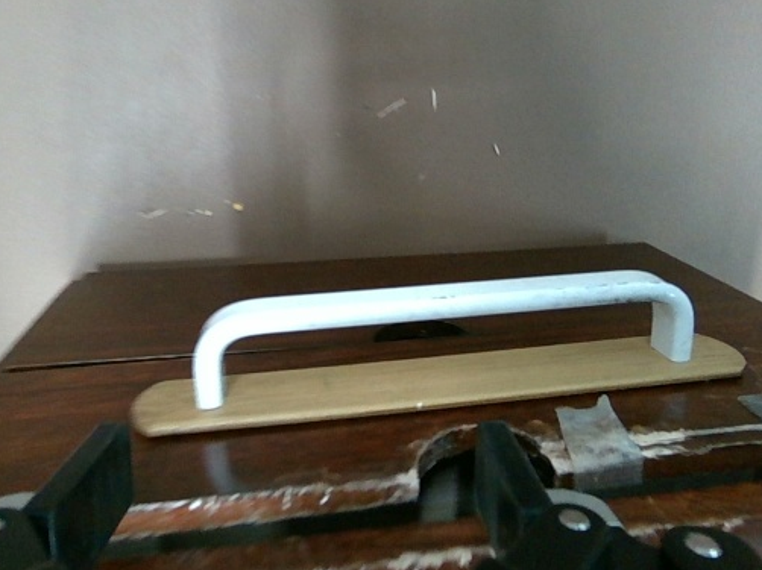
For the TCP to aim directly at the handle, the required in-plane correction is 0.4 centimeters right and 3.1 centimeters up.
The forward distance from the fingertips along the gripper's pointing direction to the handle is 1.9 centimeters.
